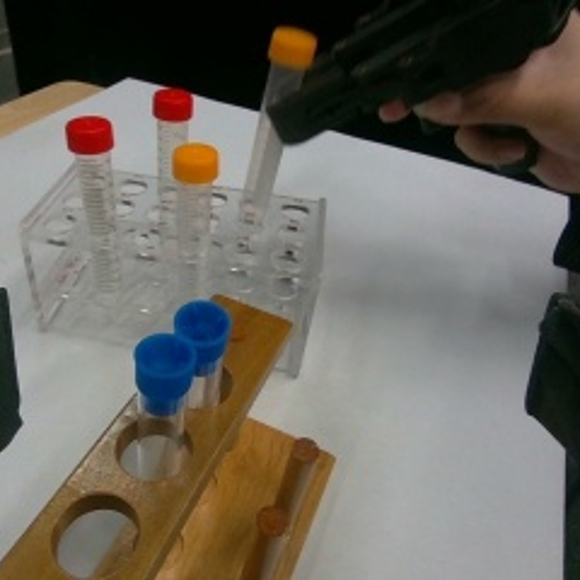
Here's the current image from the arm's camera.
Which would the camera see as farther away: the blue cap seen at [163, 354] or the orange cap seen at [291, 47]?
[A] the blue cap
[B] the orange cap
[B] the orange cap
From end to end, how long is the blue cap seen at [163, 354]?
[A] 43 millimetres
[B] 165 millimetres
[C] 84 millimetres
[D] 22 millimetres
[D] 22 millimetres
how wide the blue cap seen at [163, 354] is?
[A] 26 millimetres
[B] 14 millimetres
[B] 14 millimetres
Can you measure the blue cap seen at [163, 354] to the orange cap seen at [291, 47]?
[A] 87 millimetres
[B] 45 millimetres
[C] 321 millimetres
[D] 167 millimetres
[D] 167 millimetres
